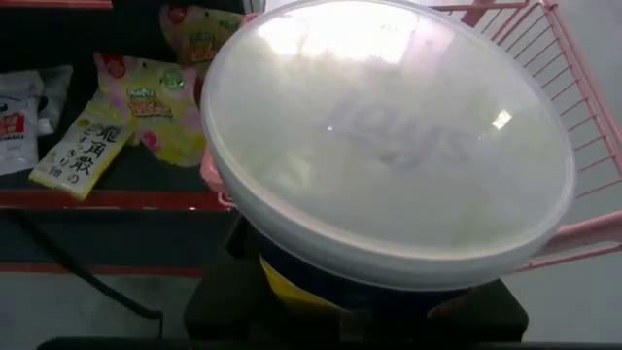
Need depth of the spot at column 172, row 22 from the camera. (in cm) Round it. about 57 cm
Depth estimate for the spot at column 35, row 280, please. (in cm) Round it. about 99 cm
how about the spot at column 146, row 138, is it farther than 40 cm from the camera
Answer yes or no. yes
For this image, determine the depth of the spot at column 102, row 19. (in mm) about 605 mm
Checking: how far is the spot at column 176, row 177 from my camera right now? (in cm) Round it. about 61 cm
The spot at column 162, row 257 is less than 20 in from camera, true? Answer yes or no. no
